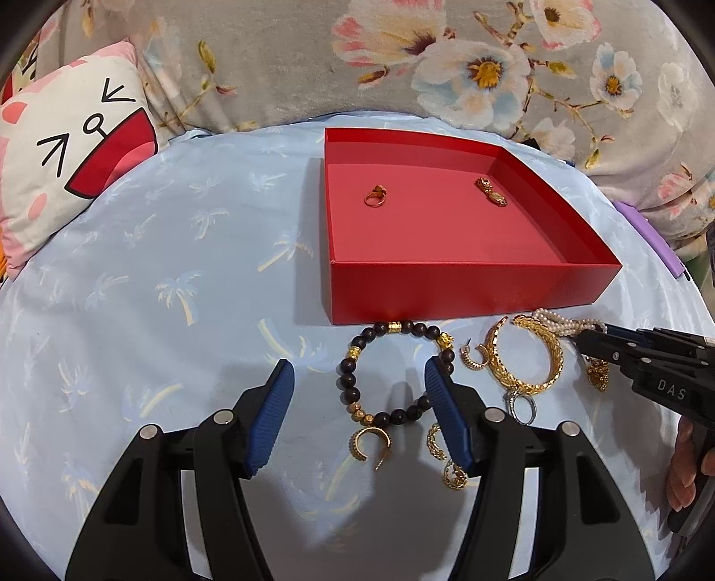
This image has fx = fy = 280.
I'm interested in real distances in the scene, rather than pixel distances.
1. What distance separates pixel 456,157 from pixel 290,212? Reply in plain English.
My estimate is 23.2 centimeters.
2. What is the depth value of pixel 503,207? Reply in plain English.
Close to 27.9 centimeters.
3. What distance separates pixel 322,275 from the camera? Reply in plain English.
About 18.7 centimeters from the camera.
